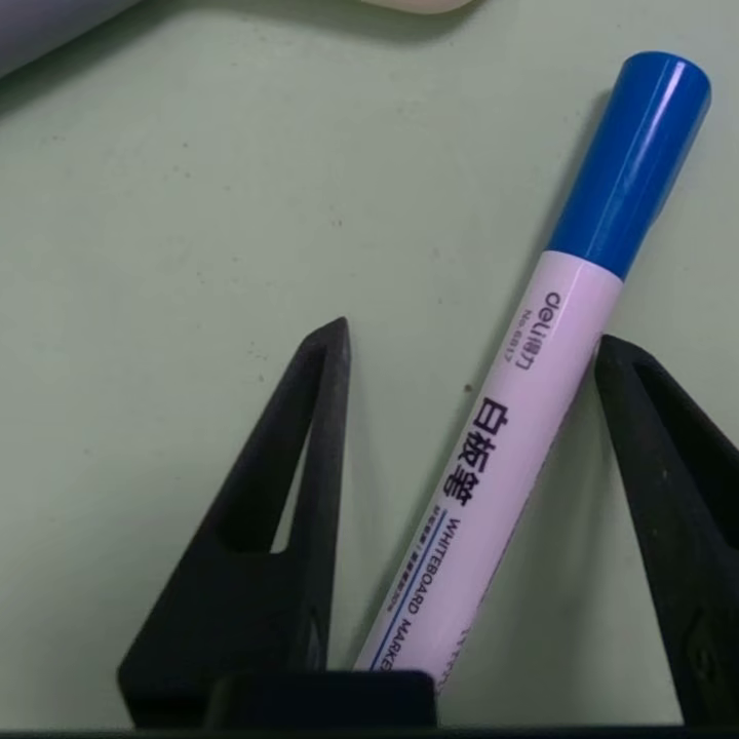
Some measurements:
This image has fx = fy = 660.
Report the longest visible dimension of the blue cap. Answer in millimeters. Roughly 37 mm.
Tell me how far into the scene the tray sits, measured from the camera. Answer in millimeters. Roughly 124 mm.
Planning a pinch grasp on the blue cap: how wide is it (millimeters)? Roughly 16 mm.
